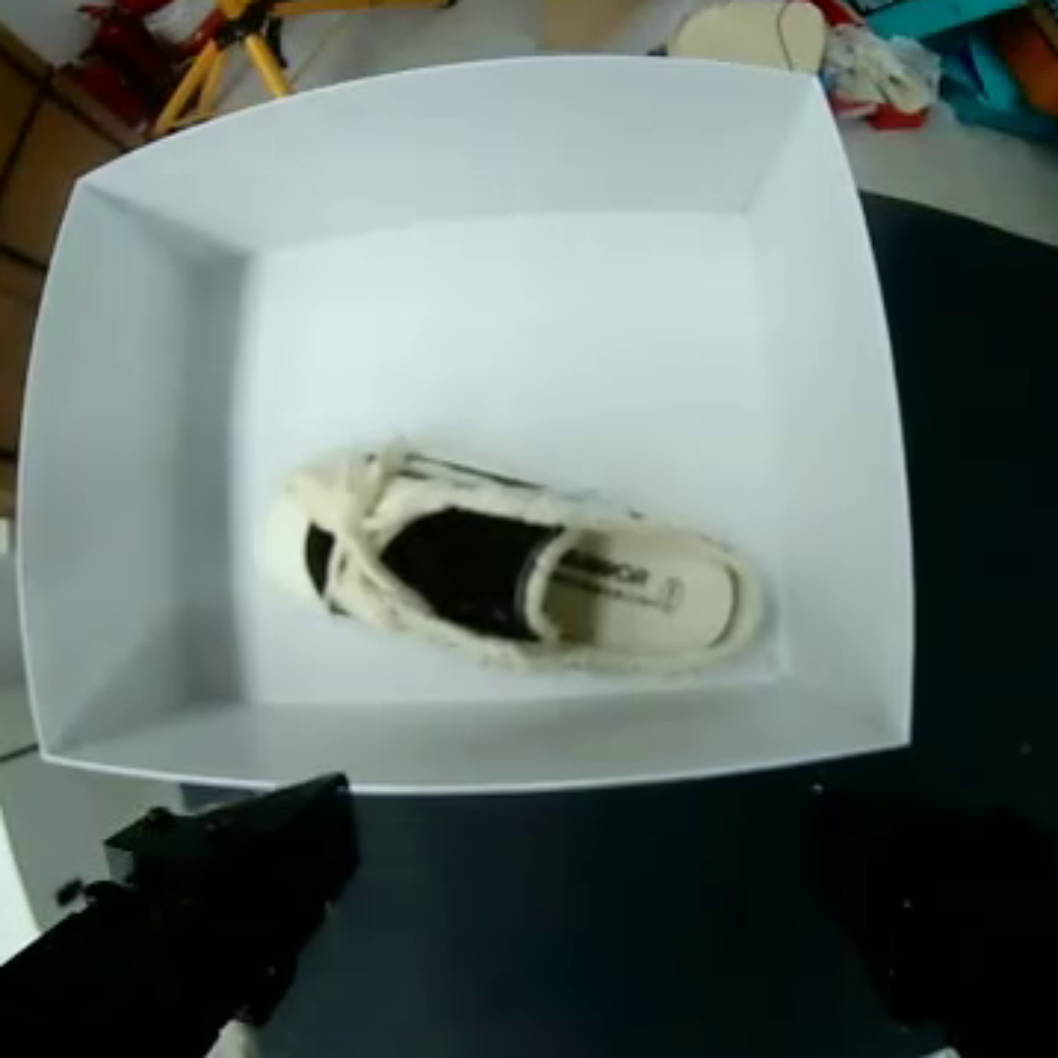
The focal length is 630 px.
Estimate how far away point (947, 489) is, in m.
0.351
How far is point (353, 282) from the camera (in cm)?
33.6
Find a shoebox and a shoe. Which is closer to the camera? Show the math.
Shoebox: pixel (554, 270), depth ~ 33.9 cm
Shoe: pixel (503, 568), depth ~ 27.5 cm
Comparison: 27.5 < 33.9
Answer: shoe
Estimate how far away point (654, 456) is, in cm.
34.3
